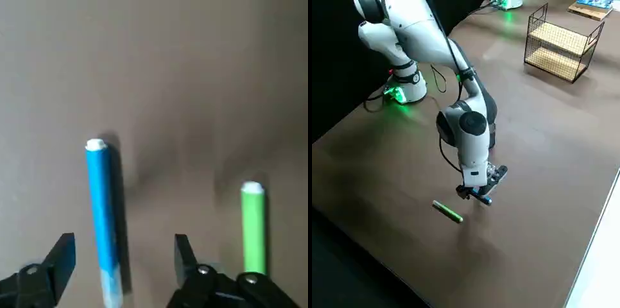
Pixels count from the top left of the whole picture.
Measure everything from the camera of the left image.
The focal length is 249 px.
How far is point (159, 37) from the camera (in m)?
0.174
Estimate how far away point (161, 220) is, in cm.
19.5
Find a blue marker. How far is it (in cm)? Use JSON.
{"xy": [101, 204], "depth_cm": 18.0}
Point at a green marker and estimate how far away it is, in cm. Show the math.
Pixel: (253, 231)
Opposite edges: (242, 227), (264, 227)
Size in pixels = 264 - 242 = 22 px
Physical size ≈ 1.6 cm
Distance from the camera = focal length · physical size / size in pixels = 249 · 1.6 / 22 = 18.1 cm
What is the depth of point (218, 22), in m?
0.175
